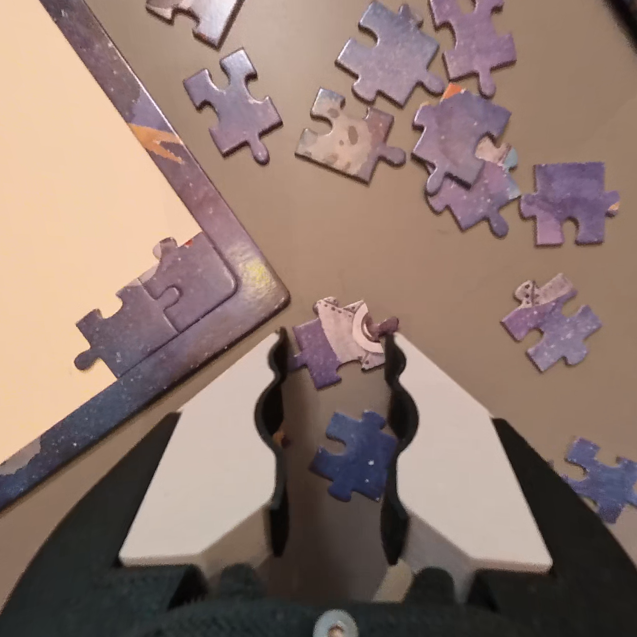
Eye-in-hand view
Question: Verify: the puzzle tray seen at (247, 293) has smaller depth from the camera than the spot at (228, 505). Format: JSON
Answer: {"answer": false}

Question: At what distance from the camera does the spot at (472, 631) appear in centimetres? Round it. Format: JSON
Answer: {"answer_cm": 4}

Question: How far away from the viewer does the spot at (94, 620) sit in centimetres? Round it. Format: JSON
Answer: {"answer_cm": 5}

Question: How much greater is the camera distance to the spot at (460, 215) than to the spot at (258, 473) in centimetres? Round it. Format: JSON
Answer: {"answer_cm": 8}

